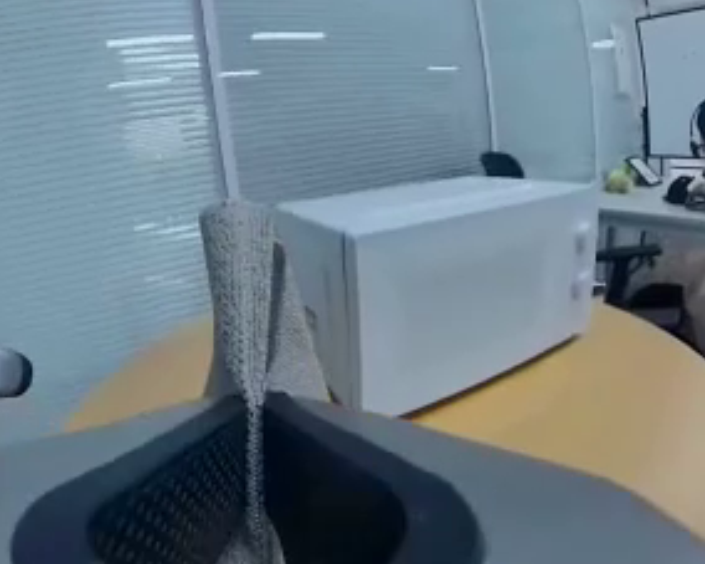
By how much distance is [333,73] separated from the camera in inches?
38.62

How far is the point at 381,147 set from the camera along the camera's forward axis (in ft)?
3.725

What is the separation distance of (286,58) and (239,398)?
1018mm

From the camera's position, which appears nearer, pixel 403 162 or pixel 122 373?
pixel 122 373

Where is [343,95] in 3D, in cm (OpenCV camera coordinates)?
(-0.8, -53.7, 101.7)

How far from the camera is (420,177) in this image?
125.4cm

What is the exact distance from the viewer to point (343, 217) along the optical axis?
47.2 centimetres

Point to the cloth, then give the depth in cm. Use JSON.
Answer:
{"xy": [249, 299], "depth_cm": 11.3}

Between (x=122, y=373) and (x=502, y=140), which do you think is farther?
(x=502, y=140)

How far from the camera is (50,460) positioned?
0.185 feet

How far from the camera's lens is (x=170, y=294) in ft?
2.912

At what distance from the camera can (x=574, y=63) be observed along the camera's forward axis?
1.744 m

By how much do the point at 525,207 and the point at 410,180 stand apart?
782 mm

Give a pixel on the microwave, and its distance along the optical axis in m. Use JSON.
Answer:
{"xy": [453, 274], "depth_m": 0.456}

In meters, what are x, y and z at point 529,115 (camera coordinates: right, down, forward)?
(0.813, -0.695, 1.553)

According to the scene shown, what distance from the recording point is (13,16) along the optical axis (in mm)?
479

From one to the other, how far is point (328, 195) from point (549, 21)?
5.056 ft

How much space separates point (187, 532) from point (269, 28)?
1066mm

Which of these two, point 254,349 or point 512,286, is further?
point 512,286
